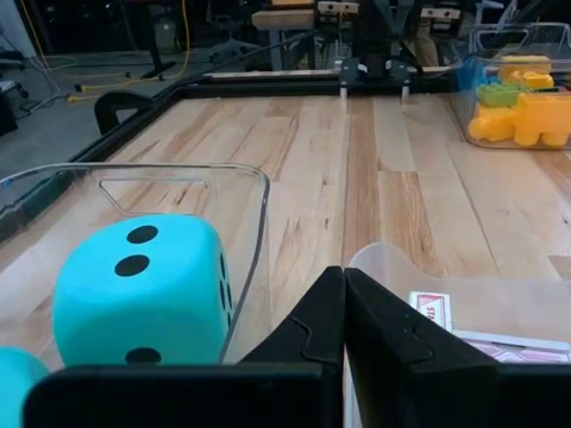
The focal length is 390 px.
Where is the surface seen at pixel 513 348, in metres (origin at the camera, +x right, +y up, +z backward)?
(0.127, -0.076, -0.205)

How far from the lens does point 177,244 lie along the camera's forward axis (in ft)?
0.70

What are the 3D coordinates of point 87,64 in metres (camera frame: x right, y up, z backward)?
(-2.553, 1.932, -5.143)

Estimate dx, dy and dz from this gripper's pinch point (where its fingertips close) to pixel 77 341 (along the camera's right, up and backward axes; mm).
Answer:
(-113, -39, -74)

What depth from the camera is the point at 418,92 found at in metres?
0.67

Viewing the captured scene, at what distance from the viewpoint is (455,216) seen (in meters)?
0.35

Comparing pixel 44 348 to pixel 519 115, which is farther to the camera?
pixel 519 115

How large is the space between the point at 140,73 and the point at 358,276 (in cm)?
523.8

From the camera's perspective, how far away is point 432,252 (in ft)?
1.03

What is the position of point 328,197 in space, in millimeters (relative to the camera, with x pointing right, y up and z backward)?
(46, 17, -404)

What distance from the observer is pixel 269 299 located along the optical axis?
0.29 metres

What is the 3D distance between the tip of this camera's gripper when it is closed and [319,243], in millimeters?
233

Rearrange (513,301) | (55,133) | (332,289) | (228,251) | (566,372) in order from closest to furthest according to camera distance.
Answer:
(566,372)
(332,289)
(513,301)
(228,251)
(55,133)

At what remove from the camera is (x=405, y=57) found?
0.68 m

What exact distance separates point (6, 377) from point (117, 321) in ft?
0.14

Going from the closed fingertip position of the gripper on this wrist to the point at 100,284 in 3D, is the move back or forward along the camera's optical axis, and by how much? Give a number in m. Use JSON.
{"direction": "forward", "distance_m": 0.083}

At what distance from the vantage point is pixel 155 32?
15.981ft

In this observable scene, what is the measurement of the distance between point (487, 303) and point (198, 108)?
589mm

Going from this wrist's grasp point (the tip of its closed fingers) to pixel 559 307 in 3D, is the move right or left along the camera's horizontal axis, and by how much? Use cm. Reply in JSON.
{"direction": "right", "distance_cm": 17.4}

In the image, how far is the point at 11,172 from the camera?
2.81 meters

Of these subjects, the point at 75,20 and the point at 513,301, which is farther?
the point at 75,20

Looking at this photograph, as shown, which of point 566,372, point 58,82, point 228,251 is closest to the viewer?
point 566,372

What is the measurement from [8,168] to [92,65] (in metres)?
2.75

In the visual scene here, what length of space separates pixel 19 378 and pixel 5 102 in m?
4.22

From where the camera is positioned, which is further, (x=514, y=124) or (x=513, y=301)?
(x=514, y=124)

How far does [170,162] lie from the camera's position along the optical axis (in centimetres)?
51.5
